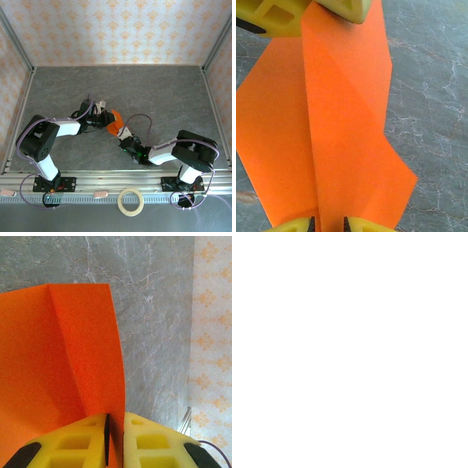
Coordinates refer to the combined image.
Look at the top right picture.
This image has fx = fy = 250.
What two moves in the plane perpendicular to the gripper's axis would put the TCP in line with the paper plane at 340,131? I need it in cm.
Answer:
right: 0.4 centimetres, up: 3.1 centimetres
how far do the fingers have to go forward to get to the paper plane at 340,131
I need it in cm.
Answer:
approximately 2.1 centimetres
